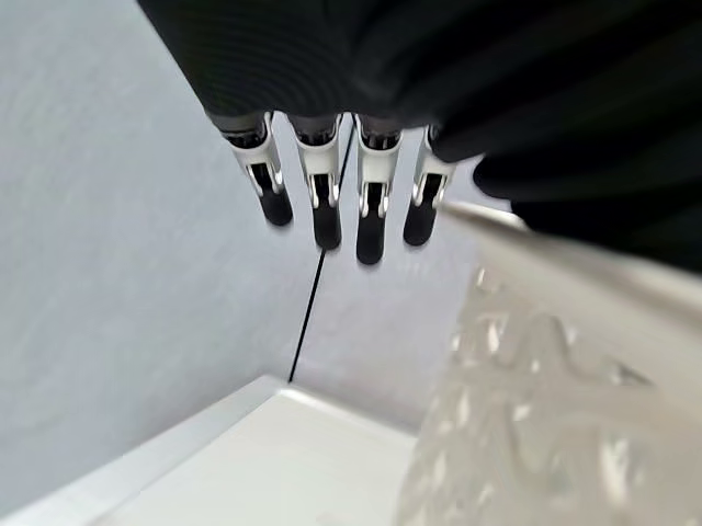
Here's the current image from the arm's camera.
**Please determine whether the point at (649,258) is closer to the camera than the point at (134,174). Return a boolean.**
true

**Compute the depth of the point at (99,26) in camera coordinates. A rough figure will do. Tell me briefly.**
About 511mm.

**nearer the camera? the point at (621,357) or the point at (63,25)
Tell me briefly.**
The point at (621,357) sits closer.

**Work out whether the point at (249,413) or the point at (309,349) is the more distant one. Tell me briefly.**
The point at (309,349) lies farther out.

